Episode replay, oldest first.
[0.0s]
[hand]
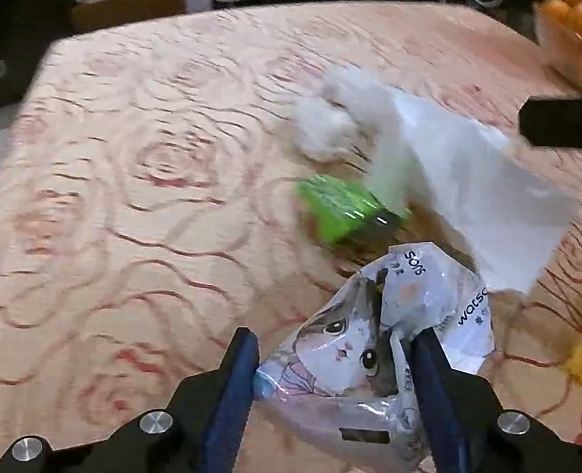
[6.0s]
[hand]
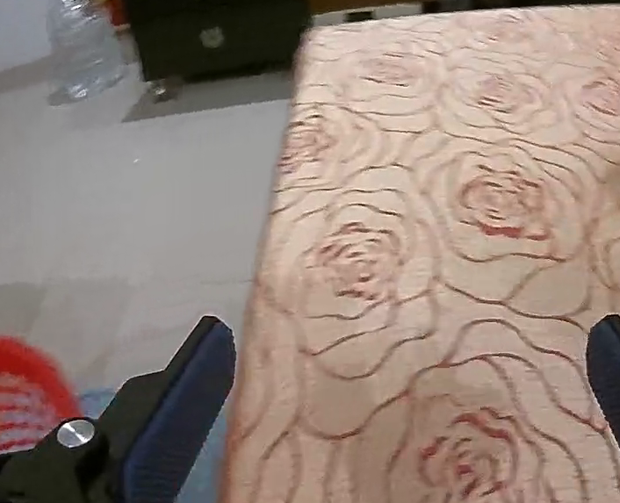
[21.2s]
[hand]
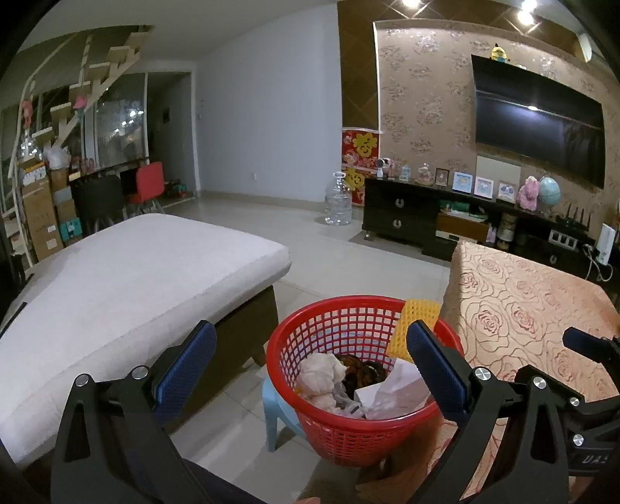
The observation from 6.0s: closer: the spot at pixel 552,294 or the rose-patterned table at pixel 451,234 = spot at pixel 552,294
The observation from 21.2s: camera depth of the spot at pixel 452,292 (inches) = 20.3
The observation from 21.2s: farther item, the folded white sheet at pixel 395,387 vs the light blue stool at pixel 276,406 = light blue stool
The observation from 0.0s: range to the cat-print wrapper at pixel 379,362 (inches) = 4.4
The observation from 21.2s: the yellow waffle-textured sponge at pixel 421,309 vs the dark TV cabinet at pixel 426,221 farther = dark TV cabinet
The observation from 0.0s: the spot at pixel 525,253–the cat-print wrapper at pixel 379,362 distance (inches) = 4.1
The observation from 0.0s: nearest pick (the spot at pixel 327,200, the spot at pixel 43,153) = spot at pixel 327,200
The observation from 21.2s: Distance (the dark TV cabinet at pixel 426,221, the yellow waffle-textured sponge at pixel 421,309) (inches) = 51.3
